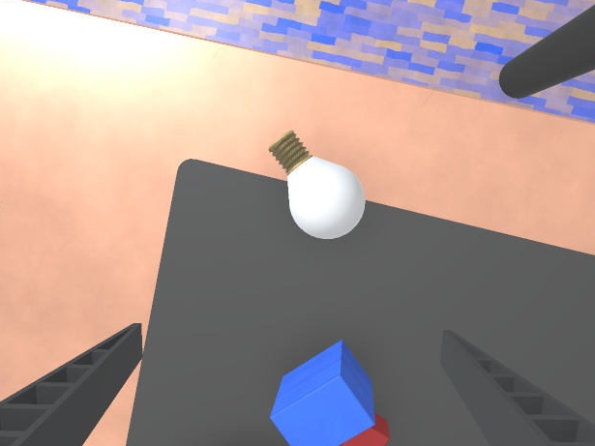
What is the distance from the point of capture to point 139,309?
400 mm

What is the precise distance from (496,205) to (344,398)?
19.5 cm

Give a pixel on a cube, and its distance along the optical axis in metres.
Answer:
(370, 438), 0.356 metres

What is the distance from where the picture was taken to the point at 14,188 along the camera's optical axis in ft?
1.310

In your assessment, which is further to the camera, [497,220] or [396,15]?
[396,15]

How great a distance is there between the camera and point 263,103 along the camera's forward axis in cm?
36.1

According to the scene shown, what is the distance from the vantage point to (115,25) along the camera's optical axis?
368 millimetres

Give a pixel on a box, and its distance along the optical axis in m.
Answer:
(324, 401), 0.317 m

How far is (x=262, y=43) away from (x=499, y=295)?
0.865m

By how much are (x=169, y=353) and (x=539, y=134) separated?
14.62 inches

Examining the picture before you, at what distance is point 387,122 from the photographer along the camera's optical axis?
35.1 centimetres

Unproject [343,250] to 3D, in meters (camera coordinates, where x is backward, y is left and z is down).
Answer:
(-0.368, -0.040, 0.023)

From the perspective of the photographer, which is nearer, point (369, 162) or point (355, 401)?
point (355, 401)

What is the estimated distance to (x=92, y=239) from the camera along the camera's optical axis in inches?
15.61

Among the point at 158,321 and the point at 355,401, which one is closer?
the point at 355,401

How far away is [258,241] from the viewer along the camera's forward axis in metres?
0.376

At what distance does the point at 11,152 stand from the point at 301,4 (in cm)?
80.1

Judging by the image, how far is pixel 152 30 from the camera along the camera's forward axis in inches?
14.35

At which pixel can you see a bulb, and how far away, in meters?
[318, 191], 0.307 meters

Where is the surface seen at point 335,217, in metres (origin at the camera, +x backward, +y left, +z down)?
(-0.308, -0.027, -0.004)
